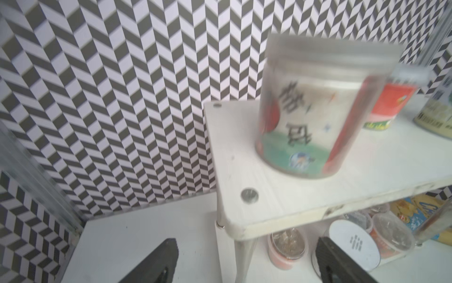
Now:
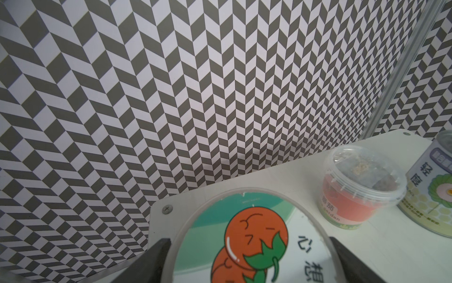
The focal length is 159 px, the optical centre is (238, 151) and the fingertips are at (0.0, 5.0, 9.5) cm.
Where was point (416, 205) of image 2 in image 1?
[435, 117]
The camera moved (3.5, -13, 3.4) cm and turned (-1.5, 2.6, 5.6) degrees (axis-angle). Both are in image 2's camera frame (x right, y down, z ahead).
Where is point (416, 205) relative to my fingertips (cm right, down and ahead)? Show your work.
Same point in image 1: (435, 117)
Lens distortion: small
Corrected for the turn = (435, 117) rotated by (1.5, -2.6, -5.6) degrees = (415, 97)
Parallax in y = 97 - 205 = -108 px
Pixels from centre = 97 - 151 = -54 px
Depth = (focal length * move down - pixels from centre * move ahead) / parallax = (159 * (-13) - (-54) * 3.4) / (-108) = (-2067 - (-183.6)) / (-108) = -1883.4 / (-108) = 17.4 cm
Right of the camera ≈ 19.6 cm
Down from the camera ≈ 5.6 cm
Offset = (right, down, depth) - fingertips = (19.6, 5.6, 17.4) - (0.0, 5.0, 9.5) = (19.6, 0.6, 7.9) cm
Between the fingers? no
